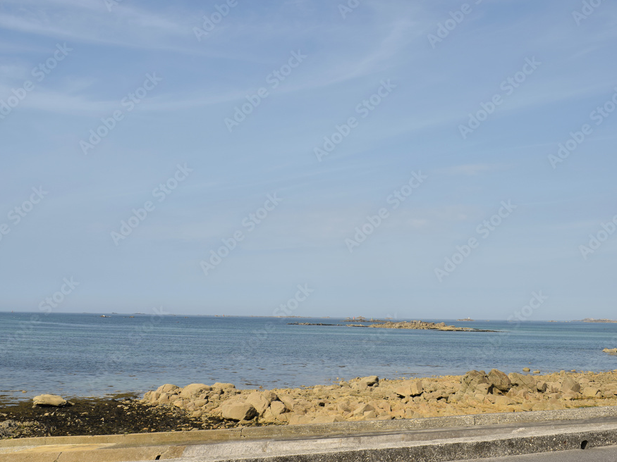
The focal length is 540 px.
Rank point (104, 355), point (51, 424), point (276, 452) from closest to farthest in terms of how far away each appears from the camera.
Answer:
1. point (276, 452)
2. point (51, 424)
3. point (104, 355)

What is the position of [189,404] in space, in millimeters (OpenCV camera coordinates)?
(-4163, 6080, 18841)

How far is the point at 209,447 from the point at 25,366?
31.9 meters

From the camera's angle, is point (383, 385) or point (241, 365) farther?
point (241, 365)

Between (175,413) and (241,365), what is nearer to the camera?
(175,413)

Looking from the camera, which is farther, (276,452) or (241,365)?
(241,365)

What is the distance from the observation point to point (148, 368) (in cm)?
3434

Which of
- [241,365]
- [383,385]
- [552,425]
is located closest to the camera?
[552,425]

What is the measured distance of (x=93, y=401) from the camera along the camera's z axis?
20.9 m

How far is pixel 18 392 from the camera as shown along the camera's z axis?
23144mm

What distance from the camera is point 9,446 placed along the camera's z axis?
29.5 feet

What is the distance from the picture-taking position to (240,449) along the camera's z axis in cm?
760

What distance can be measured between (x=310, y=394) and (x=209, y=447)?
14.1 meters

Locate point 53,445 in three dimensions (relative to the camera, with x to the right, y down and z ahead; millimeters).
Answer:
(-4000, 3378, 8465)

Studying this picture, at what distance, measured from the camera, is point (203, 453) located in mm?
7759

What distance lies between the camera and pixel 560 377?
27.4 m

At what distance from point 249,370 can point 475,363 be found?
21049 millimetres

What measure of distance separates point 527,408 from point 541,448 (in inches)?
417

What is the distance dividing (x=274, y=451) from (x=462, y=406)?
37.1 feet

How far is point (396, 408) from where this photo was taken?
659 inches

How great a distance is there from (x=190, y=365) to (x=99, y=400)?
55.5 ft

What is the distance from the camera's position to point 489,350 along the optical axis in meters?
64.6

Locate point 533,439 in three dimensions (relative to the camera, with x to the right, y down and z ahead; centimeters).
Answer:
(266, 248, 640)
